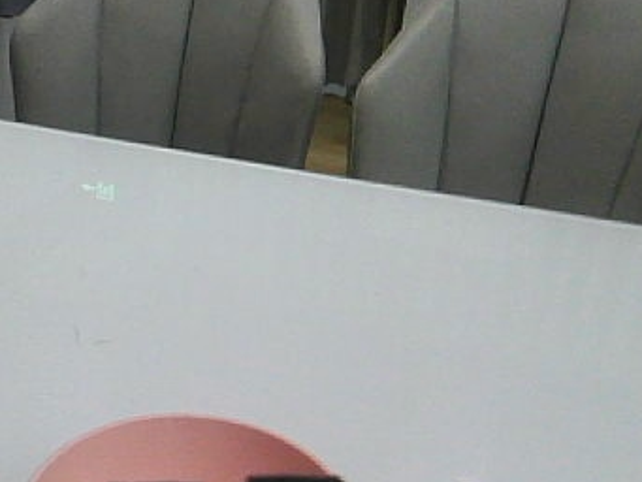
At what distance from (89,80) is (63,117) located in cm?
7.0

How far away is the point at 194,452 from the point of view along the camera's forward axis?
1.399ft

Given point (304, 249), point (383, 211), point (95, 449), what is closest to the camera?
point (95, 449)

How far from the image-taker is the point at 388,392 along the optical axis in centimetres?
57.6

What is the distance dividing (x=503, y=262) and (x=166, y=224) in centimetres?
28.1

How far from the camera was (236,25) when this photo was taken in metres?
1.362

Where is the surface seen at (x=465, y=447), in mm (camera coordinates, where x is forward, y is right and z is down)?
(531, 82, 117)

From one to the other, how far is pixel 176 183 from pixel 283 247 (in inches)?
6.47

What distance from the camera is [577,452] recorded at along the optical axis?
54.0 centimetres

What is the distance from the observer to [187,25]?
1.401 m

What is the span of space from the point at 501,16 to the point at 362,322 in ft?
2.487

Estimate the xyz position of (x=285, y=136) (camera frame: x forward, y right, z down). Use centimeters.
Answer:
(129.3, -5.0, -14.5)

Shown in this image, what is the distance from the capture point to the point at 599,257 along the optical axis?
808mm

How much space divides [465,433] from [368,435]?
0.194ft

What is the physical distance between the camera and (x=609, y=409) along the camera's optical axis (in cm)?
58.7

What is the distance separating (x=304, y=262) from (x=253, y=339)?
0.136 m

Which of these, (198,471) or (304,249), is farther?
(304,249)

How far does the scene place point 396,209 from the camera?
2.826 ft

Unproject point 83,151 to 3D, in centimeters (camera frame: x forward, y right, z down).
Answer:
(92.3, -24.0, -9.1)

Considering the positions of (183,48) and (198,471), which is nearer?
(198,471)

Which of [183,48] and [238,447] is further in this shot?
[183,48]

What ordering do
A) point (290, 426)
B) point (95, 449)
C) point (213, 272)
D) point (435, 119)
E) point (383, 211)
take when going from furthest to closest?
point (435, 119), point (383, 211), point (213, 272), point (290, 426), point (95, 449)

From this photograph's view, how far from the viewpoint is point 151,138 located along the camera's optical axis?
4.671 feet
